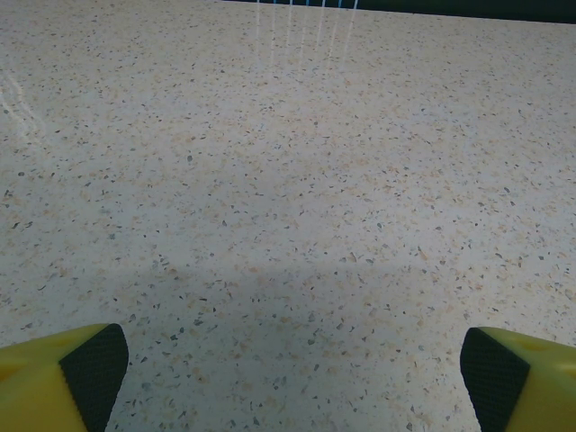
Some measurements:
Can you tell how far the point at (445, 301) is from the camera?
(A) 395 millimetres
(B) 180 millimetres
B
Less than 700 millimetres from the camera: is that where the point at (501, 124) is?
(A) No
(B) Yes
B
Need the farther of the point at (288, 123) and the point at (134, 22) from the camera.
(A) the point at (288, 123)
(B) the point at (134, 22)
B
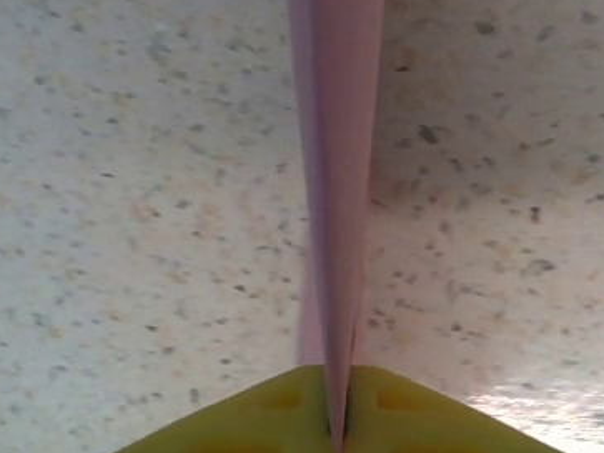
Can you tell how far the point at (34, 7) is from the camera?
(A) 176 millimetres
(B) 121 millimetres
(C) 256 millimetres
A
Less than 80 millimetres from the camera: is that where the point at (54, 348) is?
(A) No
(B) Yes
A
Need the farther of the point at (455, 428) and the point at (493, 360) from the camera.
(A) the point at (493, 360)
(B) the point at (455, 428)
A
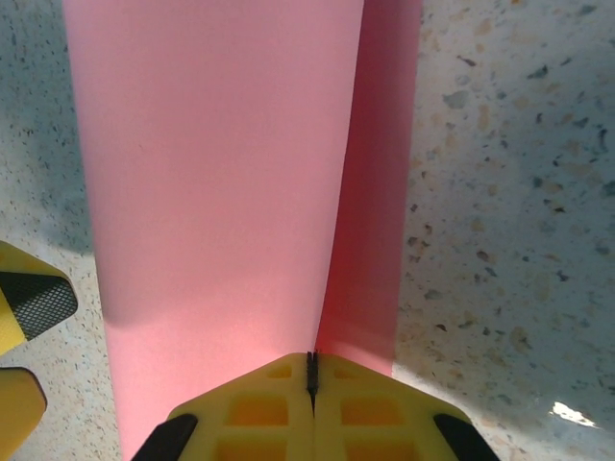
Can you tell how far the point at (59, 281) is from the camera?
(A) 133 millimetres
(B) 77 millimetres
A
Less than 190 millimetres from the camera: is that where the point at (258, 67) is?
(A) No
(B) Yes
B
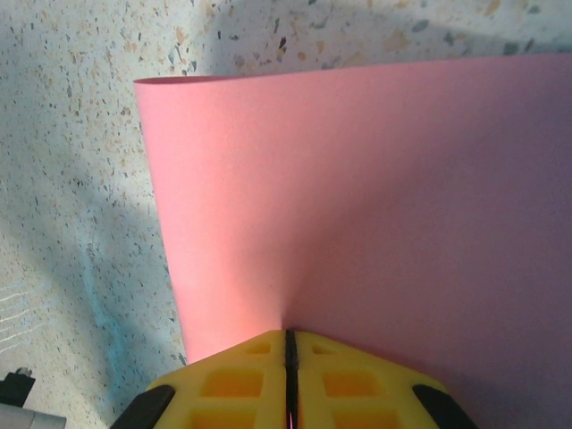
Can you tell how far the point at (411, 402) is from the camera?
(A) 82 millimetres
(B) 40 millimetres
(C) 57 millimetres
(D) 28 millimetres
C
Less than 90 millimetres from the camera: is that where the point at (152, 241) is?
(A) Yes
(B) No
B
